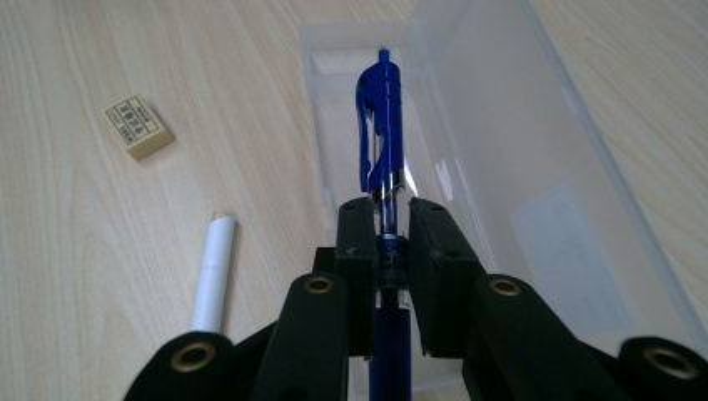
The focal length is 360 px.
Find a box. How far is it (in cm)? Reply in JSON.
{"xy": [510, 161], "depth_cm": 16.0}
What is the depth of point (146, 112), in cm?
19.8
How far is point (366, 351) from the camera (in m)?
0.071
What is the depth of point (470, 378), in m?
0.070
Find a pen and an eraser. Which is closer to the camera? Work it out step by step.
Pen: at (219, 233), depth ≈ 17.5 cm
Eraser: at (134, 121), depth ≈ 19.5 cm
Comparison: 17.5 < 19.5
Closer to the camera: pen
